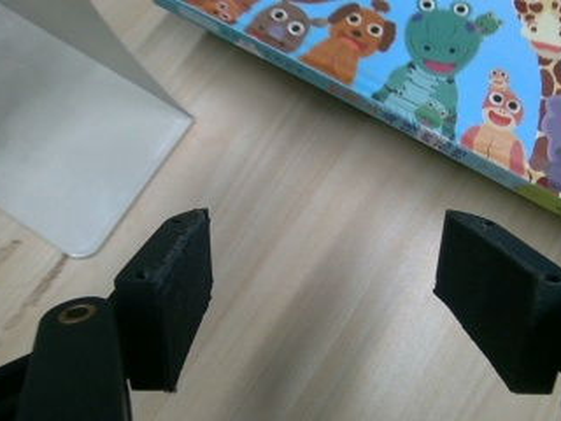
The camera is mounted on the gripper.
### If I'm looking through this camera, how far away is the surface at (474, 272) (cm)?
8.5 cm

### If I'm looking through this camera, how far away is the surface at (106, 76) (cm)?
19.3 cm

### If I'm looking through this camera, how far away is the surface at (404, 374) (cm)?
15.8 cm

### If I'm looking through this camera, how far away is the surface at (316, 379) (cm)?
15.9 cm

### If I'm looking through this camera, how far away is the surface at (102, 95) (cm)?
19.1 cm

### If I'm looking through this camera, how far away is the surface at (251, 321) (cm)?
16.5 cm

